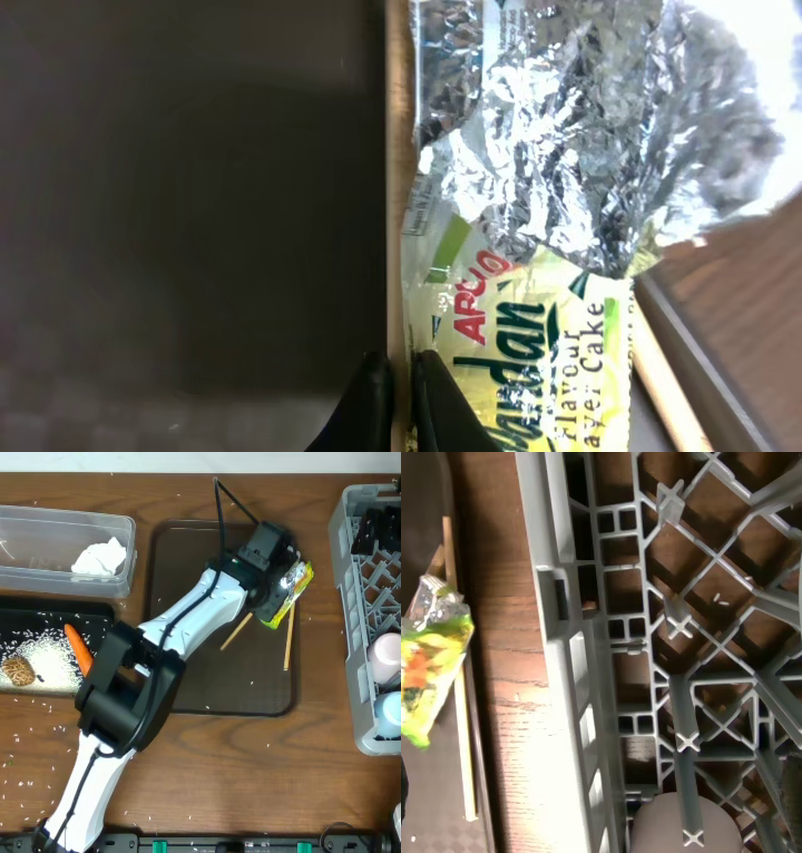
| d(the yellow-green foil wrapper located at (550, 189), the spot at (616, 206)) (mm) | 20 |
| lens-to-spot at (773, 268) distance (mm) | 124 |
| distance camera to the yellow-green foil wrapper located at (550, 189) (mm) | 112 |
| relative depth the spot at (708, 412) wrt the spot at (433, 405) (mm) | 55 |
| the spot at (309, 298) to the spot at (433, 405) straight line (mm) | 62 |
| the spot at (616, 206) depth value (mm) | 115 |
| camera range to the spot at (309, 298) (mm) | 119 |
